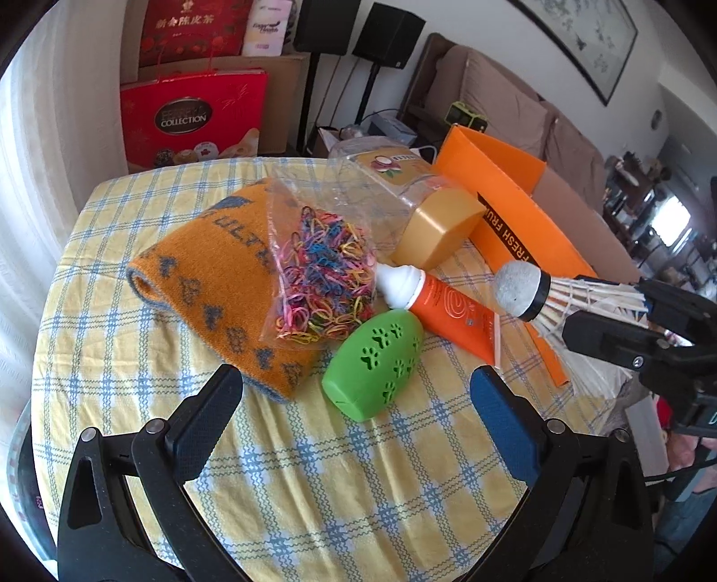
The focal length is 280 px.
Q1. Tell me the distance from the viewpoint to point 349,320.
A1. 0.161 metres

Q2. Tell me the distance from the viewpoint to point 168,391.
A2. 0.119 metres

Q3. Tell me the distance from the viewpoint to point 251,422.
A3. 0.123 metres

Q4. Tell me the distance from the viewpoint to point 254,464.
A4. 0.111 metres

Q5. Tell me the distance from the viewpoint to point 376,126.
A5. 0.968 metres

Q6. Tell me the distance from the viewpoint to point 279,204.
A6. 0.151 metres

